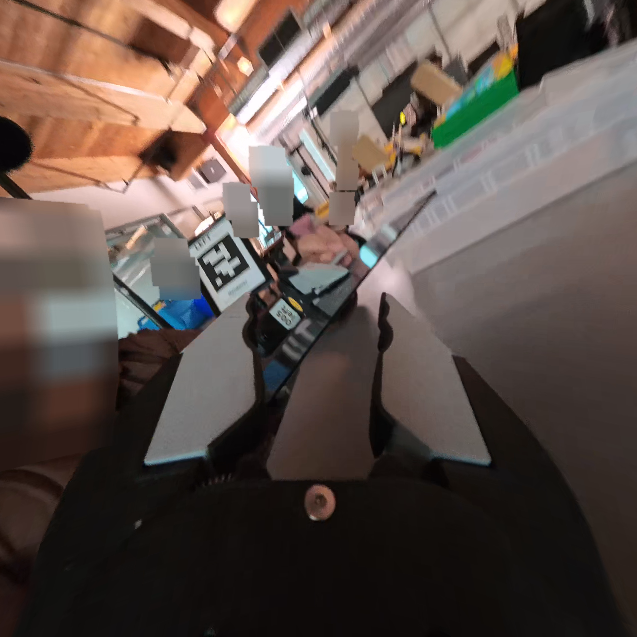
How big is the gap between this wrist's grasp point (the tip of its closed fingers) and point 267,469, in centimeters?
21.5

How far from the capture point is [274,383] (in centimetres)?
33.6

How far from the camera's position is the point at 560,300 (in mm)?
210

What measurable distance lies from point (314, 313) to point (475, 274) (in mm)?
192

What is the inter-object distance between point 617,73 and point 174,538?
1.473 feet

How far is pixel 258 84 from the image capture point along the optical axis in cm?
383.1

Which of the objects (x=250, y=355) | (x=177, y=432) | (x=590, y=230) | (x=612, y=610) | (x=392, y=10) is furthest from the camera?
(x=392, y=10)

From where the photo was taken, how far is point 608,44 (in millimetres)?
2740

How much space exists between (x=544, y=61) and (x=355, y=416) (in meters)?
2.354

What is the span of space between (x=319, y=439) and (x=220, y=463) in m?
0.215

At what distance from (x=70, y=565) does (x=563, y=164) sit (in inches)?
17.88

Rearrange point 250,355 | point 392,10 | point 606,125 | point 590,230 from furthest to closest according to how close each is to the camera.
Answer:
1. point 392,10
2. point 606,125
3. point 590,230
4. point 250,355

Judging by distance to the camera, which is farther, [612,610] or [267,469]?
[267,469]

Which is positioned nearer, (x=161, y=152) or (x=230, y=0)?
(x=230, y=0)

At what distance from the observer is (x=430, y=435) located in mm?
66

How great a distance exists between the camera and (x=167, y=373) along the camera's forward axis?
8.3 cm

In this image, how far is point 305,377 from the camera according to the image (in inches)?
14.76

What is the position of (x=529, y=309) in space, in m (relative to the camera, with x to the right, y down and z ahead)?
(0.176, -0.008, 0.223)

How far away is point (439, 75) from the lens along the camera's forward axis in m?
1.149

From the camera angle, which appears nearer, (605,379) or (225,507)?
(225,507)

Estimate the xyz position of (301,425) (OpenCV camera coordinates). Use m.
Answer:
(-0.019, 0.119, 0.296)

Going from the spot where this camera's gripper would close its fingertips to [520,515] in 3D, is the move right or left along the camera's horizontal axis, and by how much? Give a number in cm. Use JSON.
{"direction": "right", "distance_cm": 4.0}

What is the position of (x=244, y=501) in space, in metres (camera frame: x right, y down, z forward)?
(-0.014, 0.034, 0.050)

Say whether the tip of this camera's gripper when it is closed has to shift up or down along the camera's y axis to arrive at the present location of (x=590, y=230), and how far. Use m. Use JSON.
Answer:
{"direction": "up", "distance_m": 0.068}

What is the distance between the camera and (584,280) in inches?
8.28

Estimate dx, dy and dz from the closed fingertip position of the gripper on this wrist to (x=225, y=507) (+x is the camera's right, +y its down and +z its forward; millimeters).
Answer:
(-16, 49, -104)

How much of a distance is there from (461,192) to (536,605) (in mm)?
380
